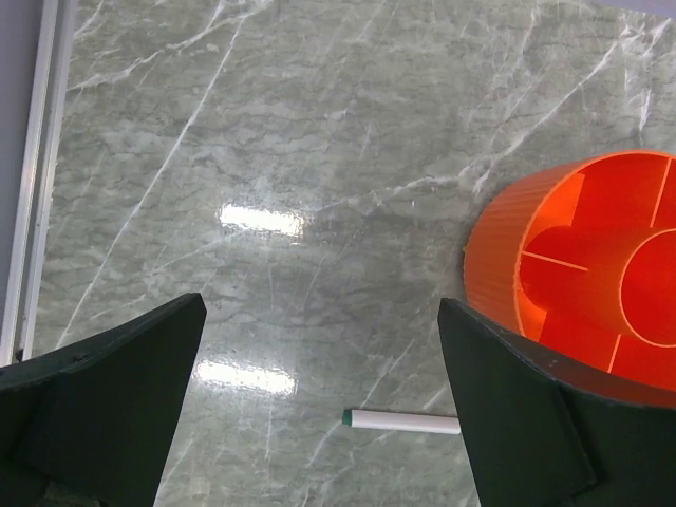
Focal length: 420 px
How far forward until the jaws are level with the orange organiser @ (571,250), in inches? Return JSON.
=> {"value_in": 3.2}
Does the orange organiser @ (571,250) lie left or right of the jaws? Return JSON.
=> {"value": "right"}
